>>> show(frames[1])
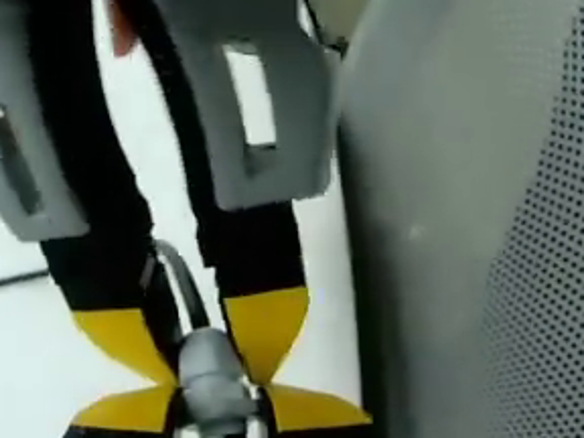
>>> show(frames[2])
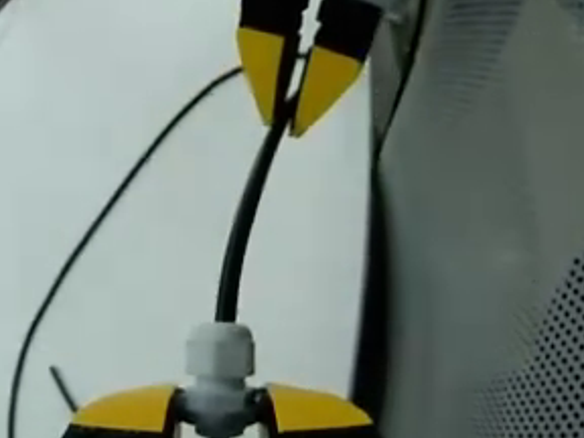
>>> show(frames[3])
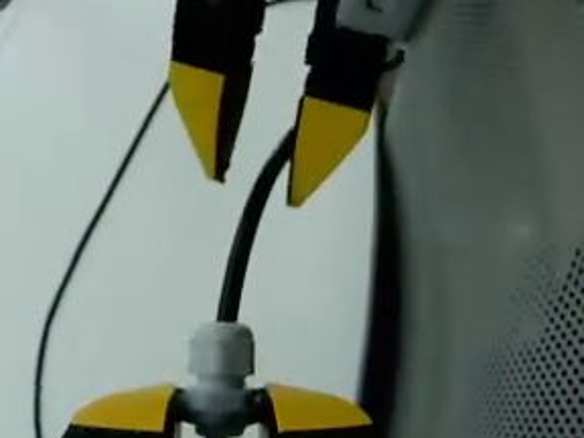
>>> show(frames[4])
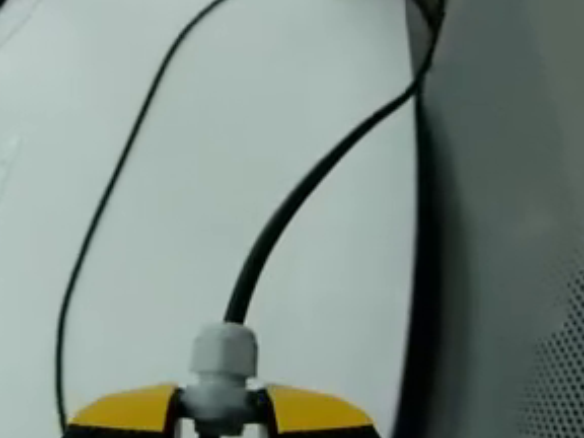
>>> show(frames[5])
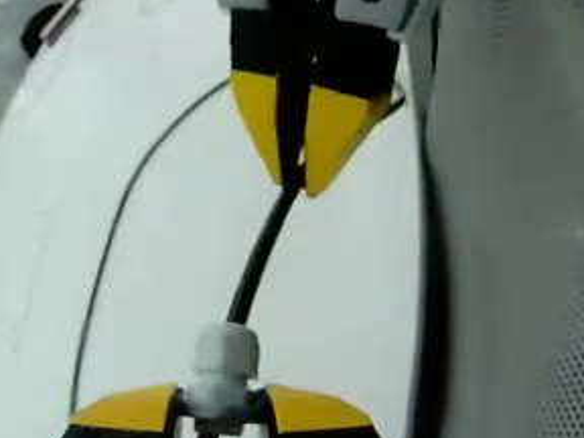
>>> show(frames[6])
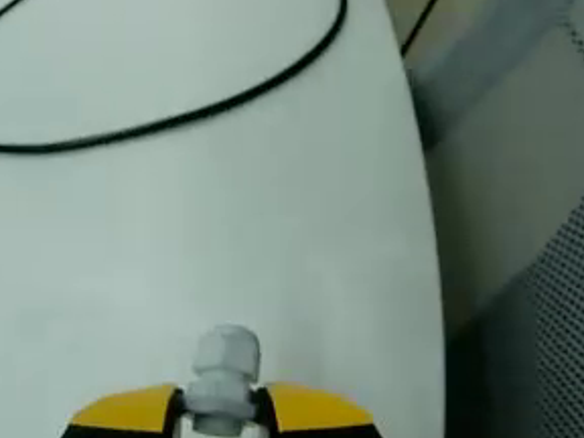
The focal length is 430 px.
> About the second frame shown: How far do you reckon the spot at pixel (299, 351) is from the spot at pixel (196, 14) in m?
about 0.444 m
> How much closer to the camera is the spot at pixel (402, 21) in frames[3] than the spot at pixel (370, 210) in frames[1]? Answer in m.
0.167 m
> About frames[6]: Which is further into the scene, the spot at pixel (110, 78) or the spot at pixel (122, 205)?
the spot at pixel (110, 78)
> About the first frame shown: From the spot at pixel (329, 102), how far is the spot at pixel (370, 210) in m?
about 0.196 m
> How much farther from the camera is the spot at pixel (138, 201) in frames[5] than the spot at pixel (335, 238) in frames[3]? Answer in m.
0.202 m
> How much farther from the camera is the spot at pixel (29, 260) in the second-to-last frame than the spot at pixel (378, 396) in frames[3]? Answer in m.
0.353 m
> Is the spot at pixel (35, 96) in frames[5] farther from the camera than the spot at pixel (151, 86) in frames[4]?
yes
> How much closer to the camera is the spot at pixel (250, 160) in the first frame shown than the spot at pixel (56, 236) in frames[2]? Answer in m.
0.338 m
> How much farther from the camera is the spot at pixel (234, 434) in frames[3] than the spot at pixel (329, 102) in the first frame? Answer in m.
0.033 m
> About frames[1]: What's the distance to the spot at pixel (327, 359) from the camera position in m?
about 0.230 m
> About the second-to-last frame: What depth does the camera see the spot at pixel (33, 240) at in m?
about 0.636 m
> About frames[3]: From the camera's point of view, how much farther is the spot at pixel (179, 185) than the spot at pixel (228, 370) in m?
about 0.282 m
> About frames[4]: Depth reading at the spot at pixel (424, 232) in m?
about 0.293 m
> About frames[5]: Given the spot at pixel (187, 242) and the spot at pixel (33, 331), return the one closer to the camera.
the spot at pixel (187, 242)
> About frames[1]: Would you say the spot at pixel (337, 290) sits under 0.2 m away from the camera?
no
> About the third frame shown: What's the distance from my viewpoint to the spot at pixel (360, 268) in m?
about 0.299 m
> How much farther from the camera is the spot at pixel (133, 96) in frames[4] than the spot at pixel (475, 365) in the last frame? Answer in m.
0.276 m
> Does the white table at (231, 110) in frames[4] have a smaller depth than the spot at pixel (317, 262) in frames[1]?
no
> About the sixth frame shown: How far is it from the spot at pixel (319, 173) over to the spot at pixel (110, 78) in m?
about 0.157 m
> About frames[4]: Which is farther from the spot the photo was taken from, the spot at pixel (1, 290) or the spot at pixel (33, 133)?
the spot at pixel (33, 133)
